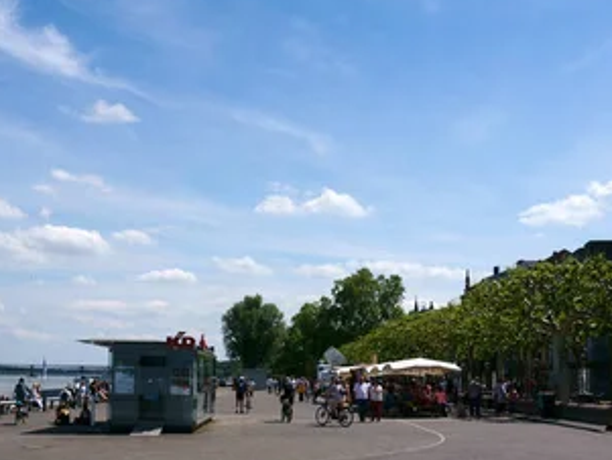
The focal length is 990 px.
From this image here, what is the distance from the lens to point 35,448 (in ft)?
71.8

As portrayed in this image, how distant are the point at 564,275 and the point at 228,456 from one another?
26770mm

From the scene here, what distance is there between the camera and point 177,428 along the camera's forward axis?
91.8 ft

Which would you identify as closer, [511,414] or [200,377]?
[200,377]

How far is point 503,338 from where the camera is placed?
48.5m

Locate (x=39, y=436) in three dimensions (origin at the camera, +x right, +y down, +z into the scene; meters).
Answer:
(-7.31, 5.66, 26.67)

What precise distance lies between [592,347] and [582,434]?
52.3 m

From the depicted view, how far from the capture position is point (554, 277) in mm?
42720

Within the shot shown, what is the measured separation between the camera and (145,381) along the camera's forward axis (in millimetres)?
28491

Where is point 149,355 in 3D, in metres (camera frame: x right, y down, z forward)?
(-4.50, 3.59, 28.18)

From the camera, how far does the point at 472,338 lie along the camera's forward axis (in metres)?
54.1

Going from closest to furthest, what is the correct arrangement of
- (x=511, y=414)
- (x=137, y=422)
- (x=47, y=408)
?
(x=137, y=422), (x=511, y=414), (x=47, y=408)

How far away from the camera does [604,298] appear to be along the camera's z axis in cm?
4181

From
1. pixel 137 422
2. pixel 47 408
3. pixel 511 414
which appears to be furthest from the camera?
pixel 47 408

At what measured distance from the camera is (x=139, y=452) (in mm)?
20452

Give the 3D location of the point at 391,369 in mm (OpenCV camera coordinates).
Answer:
(3531, 5785, 41050)

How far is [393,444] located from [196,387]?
25.4 ft

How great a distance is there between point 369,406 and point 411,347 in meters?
39.4

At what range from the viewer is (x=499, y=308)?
4581 cm

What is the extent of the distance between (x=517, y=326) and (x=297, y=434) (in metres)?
19.7

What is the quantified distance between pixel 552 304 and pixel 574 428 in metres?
12.2

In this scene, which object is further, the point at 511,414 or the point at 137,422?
the point at 511,414
